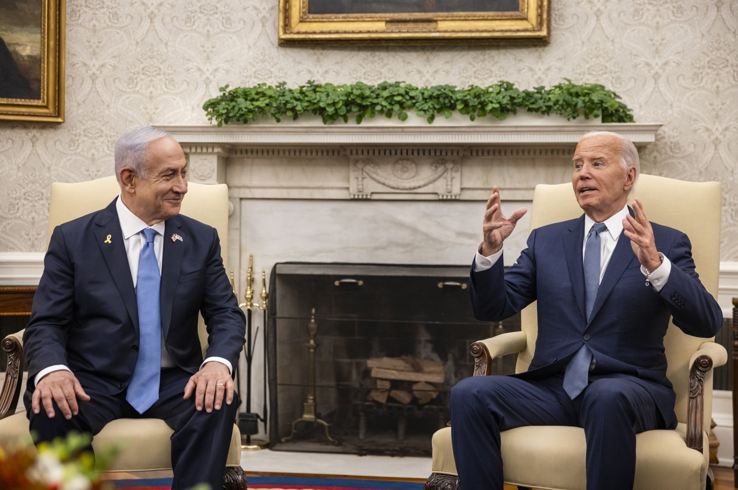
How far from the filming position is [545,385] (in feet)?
7.39

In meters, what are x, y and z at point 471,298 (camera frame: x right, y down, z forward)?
(0.33, 0.17, 2.31)

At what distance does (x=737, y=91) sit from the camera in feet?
12.1

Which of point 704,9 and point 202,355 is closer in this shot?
point 202,355

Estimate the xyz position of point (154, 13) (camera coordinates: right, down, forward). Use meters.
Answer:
(-1.22, -1.32, 4.04)

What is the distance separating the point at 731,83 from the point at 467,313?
5.97 feet

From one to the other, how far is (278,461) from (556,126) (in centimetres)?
216

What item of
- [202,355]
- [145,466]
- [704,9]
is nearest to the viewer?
[145,466]

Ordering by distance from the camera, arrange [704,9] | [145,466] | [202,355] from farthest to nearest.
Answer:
1. [704,9]
2. [202,355]
3. [145,466]

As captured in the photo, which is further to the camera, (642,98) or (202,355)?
(642,98)

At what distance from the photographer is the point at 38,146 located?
4.08m

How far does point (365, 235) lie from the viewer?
3.87 m

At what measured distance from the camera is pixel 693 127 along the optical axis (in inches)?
147

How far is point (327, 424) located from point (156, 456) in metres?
1.89

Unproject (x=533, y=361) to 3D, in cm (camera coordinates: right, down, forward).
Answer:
(55, 38, 235)

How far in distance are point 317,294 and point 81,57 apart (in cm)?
193

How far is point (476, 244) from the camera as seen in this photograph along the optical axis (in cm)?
380

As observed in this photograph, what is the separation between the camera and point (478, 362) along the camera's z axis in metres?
2.30

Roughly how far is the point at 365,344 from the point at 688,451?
2.15 meters

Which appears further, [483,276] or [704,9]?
[704,9]

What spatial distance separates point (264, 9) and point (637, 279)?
2699 mm

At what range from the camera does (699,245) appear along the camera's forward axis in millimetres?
2445

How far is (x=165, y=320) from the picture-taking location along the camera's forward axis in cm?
222
